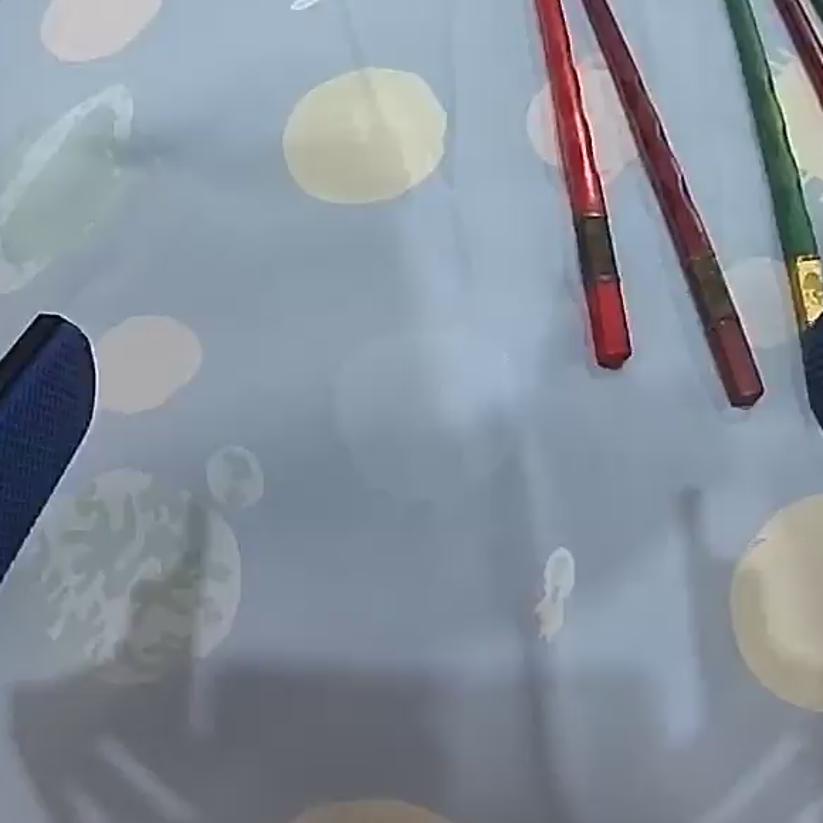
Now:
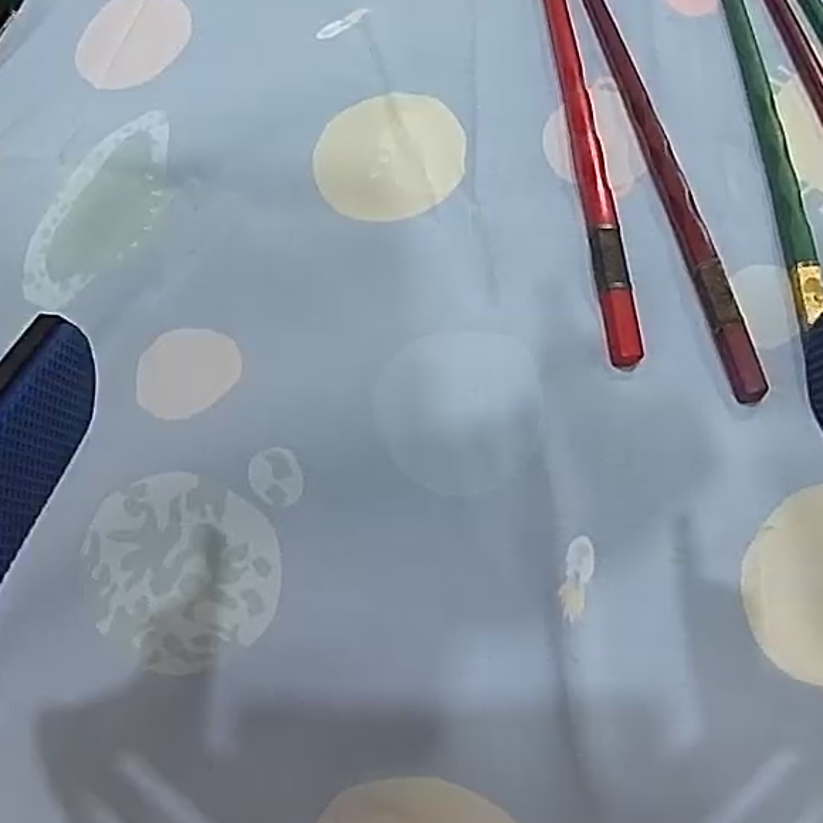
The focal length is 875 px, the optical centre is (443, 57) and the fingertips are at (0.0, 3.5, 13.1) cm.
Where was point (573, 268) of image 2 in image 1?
[556, 259]
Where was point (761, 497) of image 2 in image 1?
[753, 506]
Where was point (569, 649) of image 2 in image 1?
[545, 666]
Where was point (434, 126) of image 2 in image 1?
[412, 105]
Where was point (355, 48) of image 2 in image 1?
[329, 21]
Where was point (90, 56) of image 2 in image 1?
[55, 27]
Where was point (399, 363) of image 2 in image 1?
[365, 359]
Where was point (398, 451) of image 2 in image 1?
[360, 453]
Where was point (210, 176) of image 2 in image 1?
[174, 155]
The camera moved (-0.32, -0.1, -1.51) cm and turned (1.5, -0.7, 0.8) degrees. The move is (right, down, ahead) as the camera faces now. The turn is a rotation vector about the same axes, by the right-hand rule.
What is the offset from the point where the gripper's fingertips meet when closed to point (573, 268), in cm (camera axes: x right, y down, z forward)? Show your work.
Same point in image 1: (556, 259)
Lens distortion: too large to triangulate
Depth by eye ≈ 22.9 cm
Right of the camera ≈ 3.5 cm
Down from the camera ≈ 5.7 cm
Offset = (right, down, depth) − fingertips = (3.5, 5.7, 22.9) − (0.0, 3.5, 13.1) = (3.5, 2.2, 9.8) cm
Between the fingers? no
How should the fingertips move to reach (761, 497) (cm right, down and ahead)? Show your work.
Same point in image 1: (753, 506)
Lens distortion: significant, but it mostly cancels in the depth
Without the rotation = (753, 506) rotated by (-1.5, 0.7, -0.8) degrees = (776, 533)
Disparity in y = 533 − 497 = 36 px
Pixels from centre = 533 − 57 = 476 px
Depth = (focal length × move down − pixels from centre × move ahead) ÷ disparity = (875 × (-0.1) − 476 × (-1.51)) ÷ 36 = (-87.5 − (-718.76)) ÷ 36 = 631.26 ÷ 36 = 17.5 cm
Right of the camera ≈ 7.4 cm
Down from the camera ≈ 10.2 cm
Offset = (right, down, depth) − fingertips = (7.4, 10.2, 17.5) − (0.0, 3.5, 13.1) = (7.4, 6.7, 4.4) cm
Between the fingers? no
